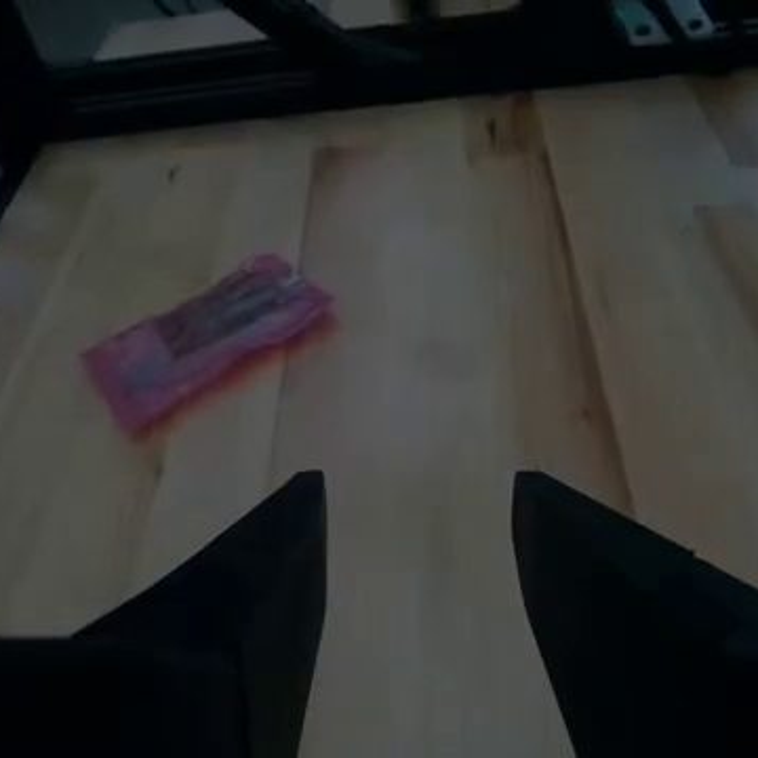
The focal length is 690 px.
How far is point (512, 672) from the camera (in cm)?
21.7
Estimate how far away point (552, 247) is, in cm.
33.8
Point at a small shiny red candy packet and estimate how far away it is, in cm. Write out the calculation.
Position in the image: (152, 367)
Opposite edges: (103, 397), (302, 278)
Span in pixels = sqrt((302 - 103)**2 + (397 - 278)**2) = 232 px
Actual span ~ 11.0 cm
Depth = focal length * actual span / span in pixels = 690 * 11.0 / 232 = 32.7 cm
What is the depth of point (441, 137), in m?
0.41
